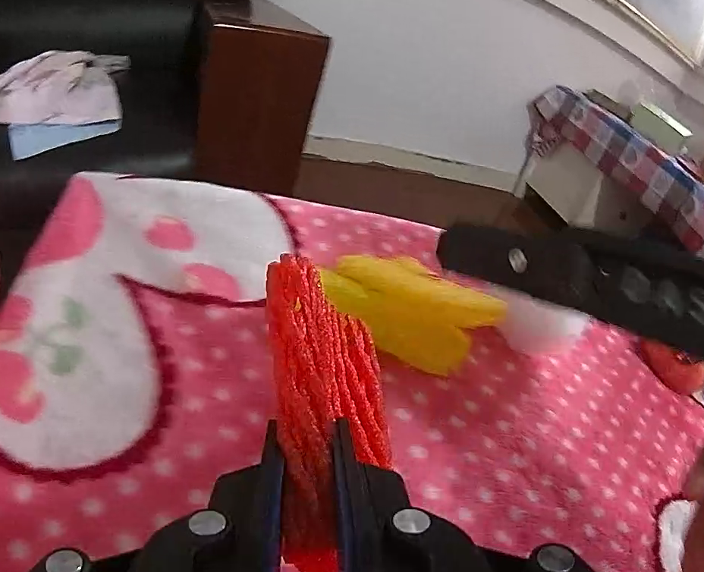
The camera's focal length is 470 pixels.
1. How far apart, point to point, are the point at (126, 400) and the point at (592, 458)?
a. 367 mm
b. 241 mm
b
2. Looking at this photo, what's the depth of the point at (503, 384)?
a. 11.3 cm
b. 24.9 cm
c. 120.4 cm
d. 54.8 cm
b
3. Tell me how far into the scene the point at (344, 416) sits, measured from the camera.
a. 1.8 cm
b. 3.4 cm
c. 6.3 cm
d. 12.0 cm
d
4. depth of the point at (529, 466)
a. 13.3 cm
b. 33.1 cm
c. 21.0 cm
c
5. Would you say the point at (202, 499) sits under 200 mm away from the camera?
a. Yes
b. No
a
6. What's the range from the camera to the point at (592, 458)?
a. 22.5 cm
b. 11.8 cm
a
